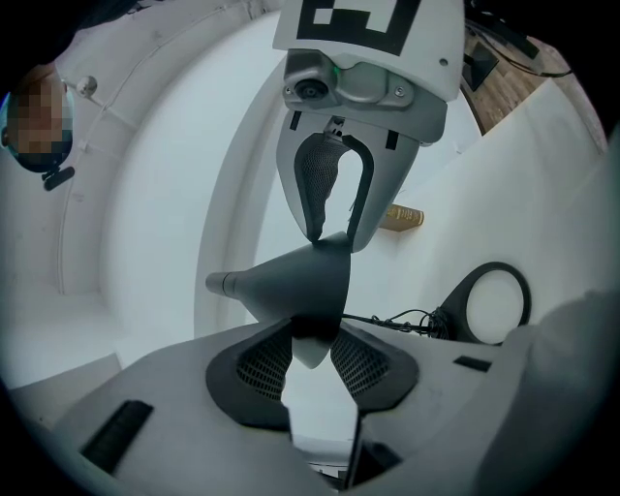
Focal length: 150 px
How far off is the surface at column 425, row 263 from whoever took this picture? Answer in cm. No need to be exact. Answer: 35
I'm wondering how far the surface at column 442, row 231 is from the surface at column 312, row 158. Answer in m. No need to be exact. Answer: 0.39
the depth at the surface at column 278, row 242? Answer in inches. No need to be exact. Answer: 23
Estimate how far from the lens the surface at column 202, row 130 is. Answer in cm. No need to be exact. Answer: 47
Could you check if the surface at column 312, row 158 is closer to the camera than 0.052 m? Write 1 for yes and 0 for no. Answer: 0
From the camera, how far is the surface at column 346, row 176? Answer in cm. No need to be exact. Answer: 56
